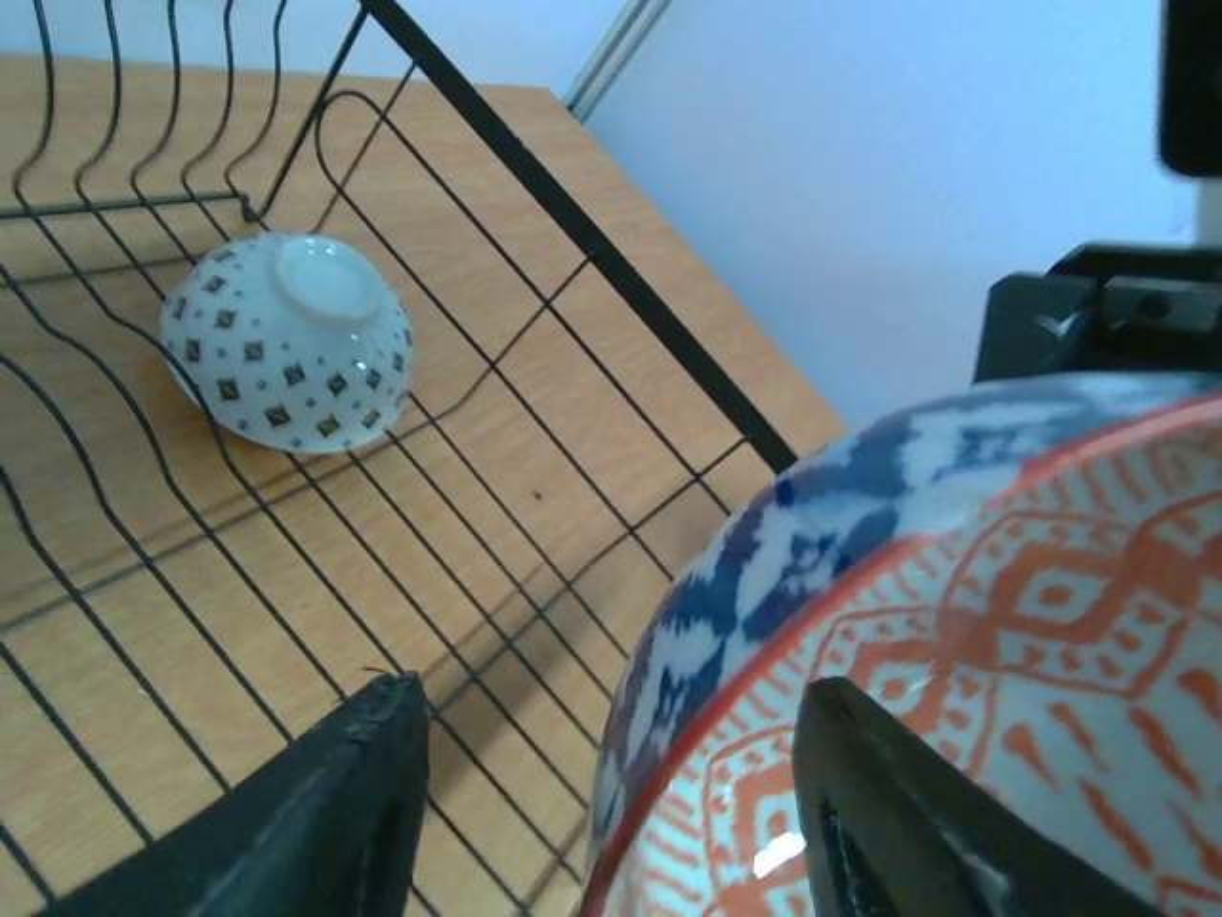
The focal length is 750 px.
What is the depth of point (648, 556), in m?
0.48
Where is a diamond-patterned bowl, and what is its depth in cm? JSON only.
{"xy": [287, 329], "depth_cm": 31.5}
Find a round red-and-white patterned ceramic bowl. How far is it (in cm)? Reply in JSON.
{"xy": [1083, 644], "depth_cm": 13.2}
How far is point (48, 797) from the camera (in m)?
0.24
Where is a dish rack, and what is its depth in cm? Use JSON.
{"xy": [210, 587], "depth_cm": 30.3}
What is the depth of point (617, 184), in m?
0.79
